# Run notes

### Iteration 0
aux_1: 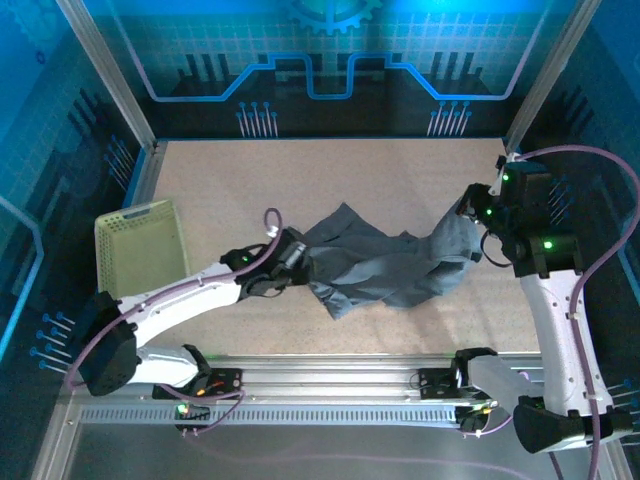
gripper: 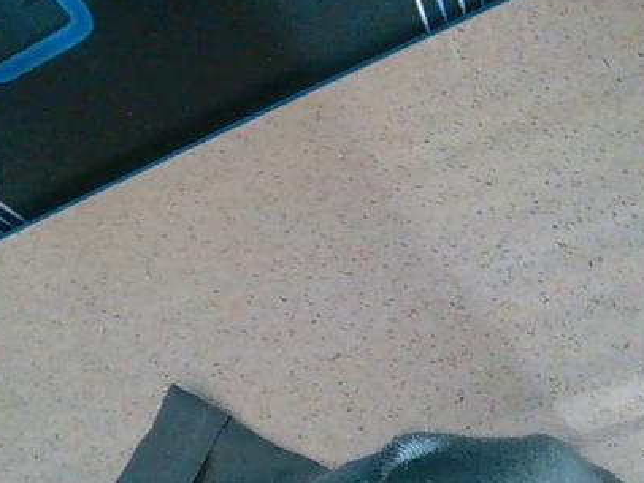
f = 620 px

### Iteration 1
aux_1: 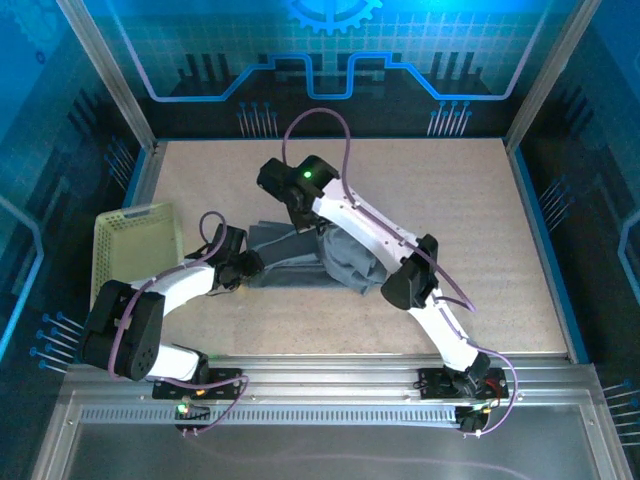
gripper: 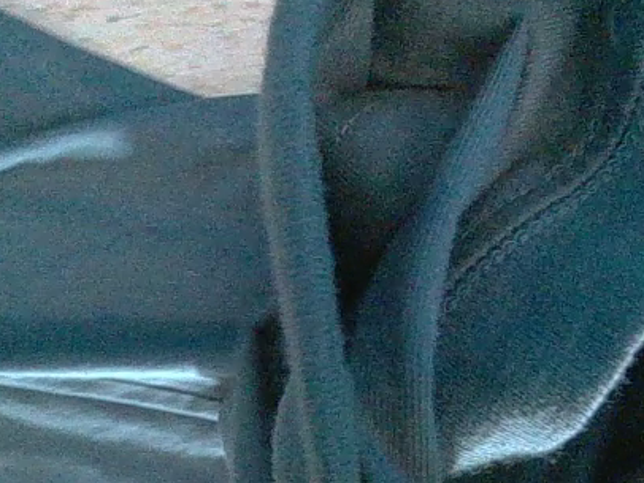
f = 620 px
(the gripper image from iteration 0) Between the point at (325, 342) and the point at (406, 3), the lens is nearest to the point at (325, 342).
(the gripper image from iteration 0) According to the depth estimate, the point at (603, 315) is sixteen inches from the camera.
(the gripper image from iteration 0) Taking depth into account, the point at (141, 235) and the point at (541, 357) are sixteen inches apart.
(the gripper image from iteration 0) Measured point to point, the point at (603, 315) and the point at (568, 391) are two inches apart.
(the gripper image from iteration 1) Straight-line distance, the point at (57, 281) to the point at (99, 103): three inches.
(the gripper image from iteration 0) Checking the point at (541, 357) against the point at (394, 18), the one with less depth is the point at (541, 357).
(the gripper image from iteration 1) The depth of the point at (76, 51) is ten inches.
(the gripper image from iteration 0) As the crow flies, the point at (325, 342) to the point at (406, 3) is thirteen inches.
